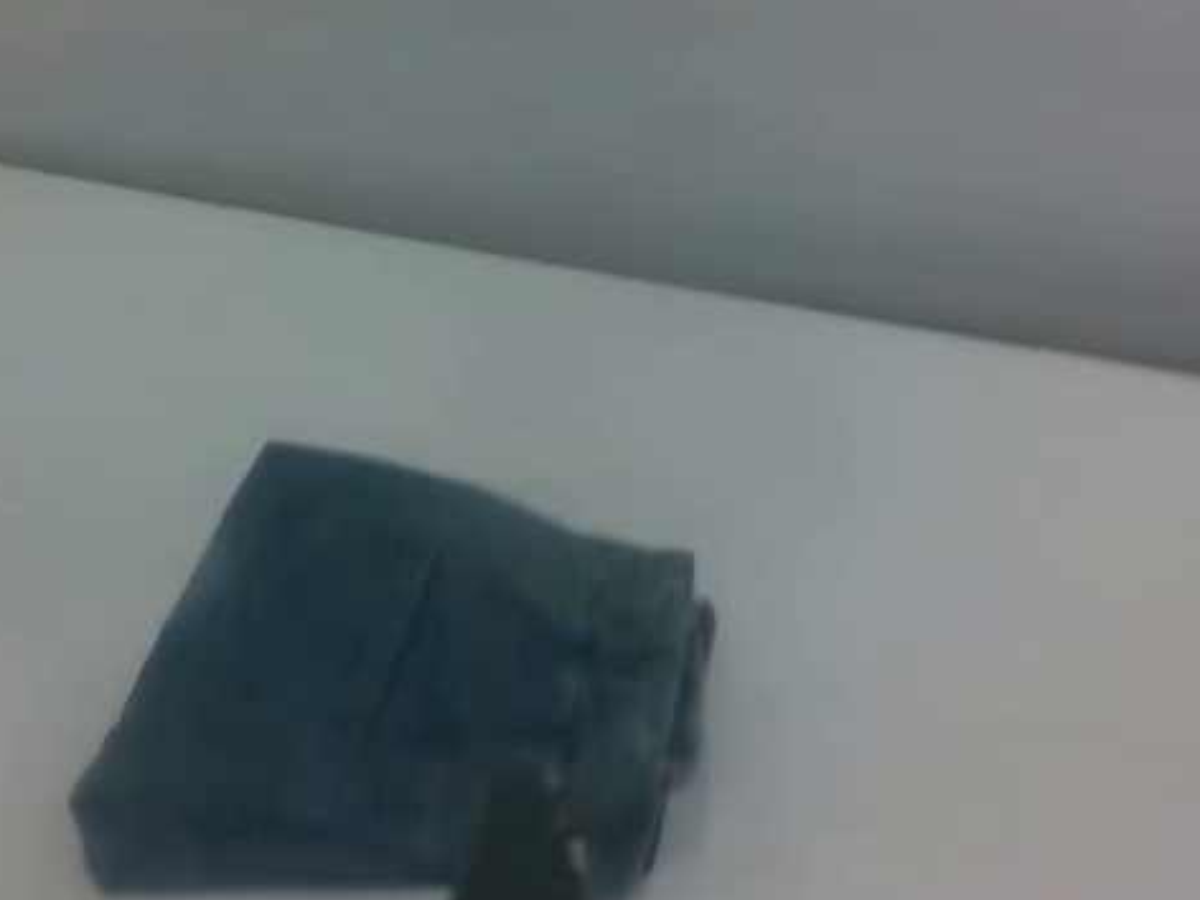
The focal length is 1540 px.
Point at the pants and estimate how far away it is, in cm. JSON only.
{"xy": [362, 680], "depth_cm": 70.9}
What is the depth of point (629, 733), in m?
0.61
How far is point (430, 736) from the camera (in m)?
0.68
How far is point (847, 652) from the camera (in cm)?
72.5
